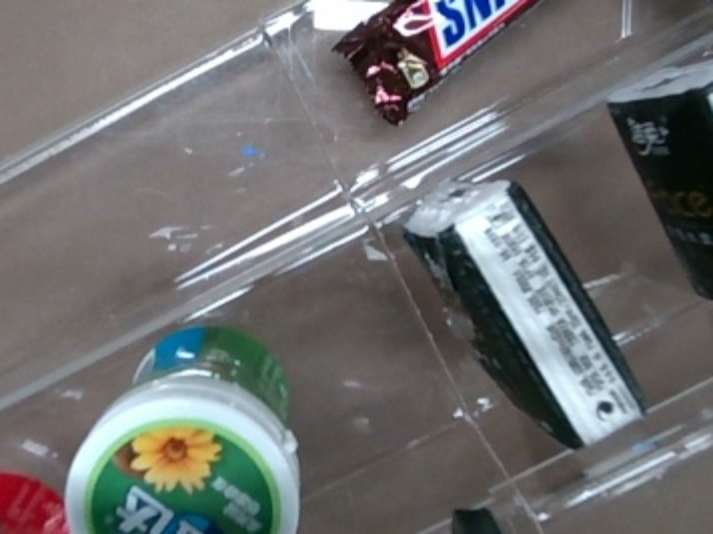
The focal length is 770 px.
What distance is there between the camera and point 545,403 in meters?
0.214

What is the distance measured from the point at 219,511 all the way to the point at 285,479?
0.67 inches

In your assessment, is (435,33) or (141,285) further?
(141,285)

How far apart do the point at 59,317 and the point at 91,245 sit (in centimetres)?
3.6

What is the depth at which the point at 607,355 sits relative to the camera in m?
0.212

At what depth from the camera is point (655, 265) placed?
0.354 m

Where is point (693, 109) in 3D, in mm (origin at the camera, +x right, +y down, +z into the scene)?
(87, -41, 208)

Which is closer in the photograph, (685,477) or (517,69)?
(685,477)

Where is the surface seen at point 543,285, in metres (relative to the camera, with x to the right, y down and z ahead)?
(0.048, 0.005, 0.206)

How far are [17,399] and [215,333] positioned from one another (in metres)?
0.142

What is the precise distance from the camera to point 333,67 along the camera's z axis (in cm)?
33.3

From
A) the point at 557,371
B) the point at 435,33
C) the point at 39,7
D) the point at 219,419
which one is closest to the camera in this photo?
the point at 219,419

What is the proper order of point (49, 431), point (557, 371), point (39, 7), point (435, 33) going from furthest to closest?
point (49, 431) → point (39, 7) → point (435, 33) → point (557, 371)

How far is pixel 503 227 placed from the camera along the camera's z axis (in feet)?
0.666

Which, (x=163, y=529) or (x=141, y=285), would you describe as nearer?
(x=163, y=529)

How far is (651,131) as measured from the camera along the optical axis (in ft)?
0.755

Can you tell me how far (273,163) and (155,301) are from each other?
0.081 meters

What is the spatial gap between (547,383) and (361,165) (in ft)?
0.512

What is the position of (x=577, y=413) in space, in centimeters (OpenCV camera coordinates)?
(5.8, 3.9, 21.2)

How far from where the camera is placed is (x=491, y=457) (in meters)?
0.360

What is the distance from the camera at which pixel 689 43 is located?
1.110 ft

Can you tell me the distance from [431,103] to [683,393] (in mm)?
162

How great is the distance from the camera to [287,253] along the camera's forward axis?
1.117ft
